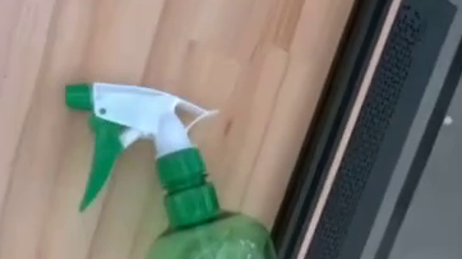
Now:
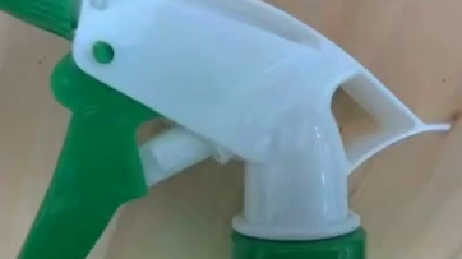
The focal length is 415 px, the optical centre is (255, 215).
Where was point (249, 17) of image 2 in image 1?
[152, 95]
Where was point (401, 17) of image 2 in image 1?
[200, 92]
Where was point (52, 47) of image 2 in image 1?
[86, 112]
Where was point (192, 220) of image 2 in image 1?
[138, 174]
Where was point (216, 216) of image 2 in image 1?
[148, 171]
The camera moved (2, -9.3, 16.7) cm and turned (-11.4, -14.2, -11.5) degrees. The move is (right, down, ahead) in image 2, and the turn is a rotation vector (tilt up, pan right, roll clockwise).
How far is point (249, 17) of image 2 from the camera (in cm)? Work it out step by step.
Match in image 1: (152, 95)
Lens distortion: small
Corrected for the turn = (152, 95) rotated by (11.4, 14.2, 11.5) degrees = (288, -6)
Parallax in x = 288 - 249 = 39 px
Pixels from centre = 288 - 255 = 33 px
Depth = (focal length * move right - pixels from centre * move ahead) / parallax = (415 * 2 - 33 * 16.7) / 39 = (830 - 551.1) / 39 = 278.9 / 39 = 7.2 cm
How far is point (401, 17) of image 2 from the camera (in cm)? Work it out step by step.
Match in image 1: (200, 92)
Lens distortion: small
Corrected for the turn = (200, 92) rotated by (11.4, 14.2, 11.5) degrees = (340, -4)
Parallax in x = 340 - 401 = -61 px
Pixels from centre = 340 - 255 = 85 px
Depth = (focal length * move right - pixels from centre * move ahead) / parallax = (415 * 2 - 85 * 16.7) / (-61) = (830 - 1419.5) / (-61) = -589.5 / (-61) = 9.7 cm
